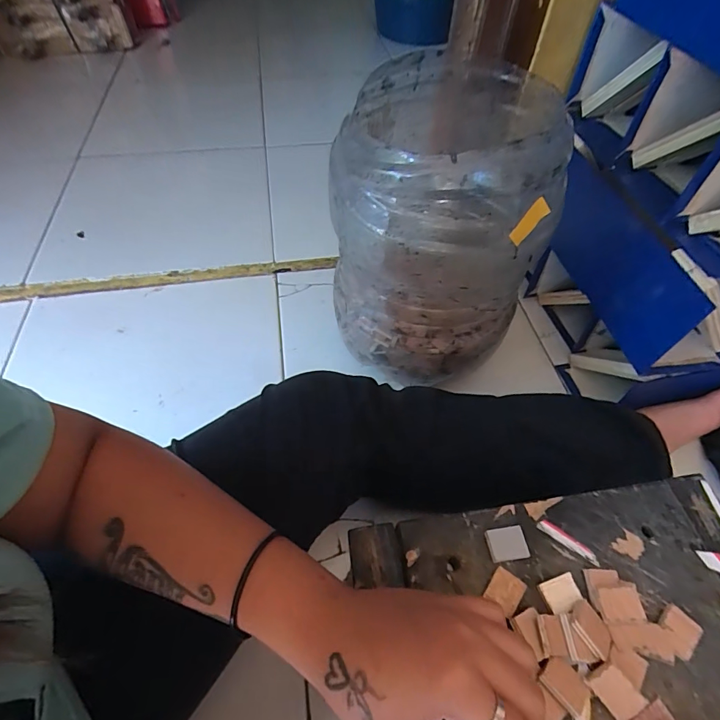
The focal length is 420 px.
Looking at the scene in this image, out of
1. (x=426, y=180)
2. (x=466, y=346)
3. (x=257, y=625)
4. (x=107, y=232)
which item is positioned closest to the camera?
(x=257, y=625)

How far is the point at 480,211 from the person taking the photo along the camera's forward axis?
356 mm

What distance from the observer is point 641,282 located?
0.47 m

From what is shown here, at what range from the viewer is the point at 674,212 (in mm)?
425

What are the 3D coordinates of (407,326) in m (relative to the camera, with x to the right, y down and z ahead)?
(0.055, -0.039, 0.474)

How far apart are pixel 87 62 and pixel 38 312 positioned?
0.87 metres

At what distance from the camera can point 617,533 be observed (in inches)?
11.47

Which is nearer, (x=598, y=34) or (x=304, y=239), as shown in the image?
(x=598, y=34)

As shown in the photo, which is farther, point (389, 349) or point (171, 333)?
point (171, 333)

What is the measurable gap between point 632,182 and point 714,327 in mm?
199

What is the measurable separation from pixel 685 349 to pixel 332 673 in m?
0.53

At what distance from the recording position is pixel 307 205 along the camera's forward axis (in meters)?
1.09

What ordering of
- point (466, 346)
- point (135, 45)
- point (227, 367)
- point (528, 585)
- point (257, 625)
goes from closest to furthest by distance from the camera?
point (257, 625), point (528, 585), point (466, 346), point (227, 367), point (135, 45)

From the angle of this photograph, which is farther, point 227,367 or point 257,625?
point 227,367

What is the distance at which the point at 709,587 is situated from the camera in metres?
0.27

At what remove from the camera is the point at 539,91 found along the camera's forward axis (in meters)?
0.43

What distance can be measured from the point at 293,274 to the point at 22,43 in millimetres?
1119

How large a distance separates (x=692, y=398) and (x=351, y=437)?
1.485ft

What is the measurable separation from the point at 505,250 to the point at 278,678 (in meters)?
0.50

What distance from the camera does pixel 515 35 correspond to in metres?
0.54

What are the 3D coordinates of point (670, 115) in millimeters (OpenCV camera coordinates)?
(358, -282, 480)

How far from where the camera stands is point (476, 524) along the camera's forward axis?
29.4 cm

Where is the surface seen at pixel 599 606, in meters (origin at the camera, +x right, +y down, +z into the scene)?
(0.148, 0.152, 0.258)
